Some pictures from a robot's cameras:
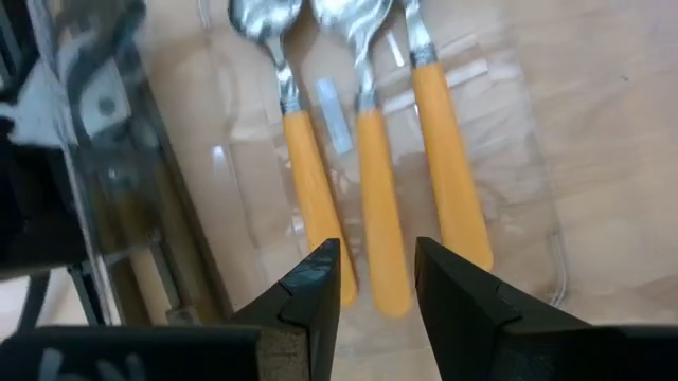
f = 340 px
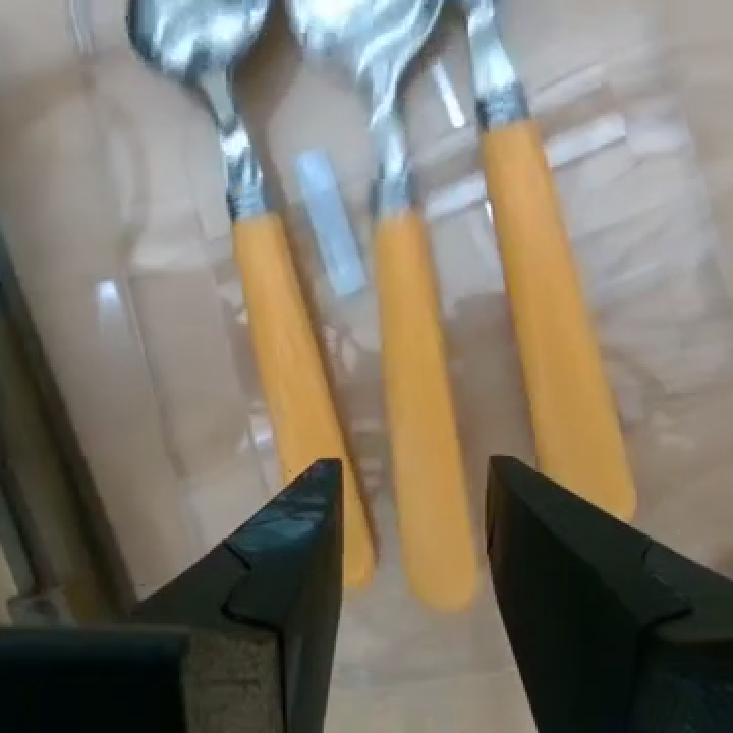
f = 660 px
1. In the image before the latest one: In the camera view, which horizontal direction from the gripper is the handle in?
Right
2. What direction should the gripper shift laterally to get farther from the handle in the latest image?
Left
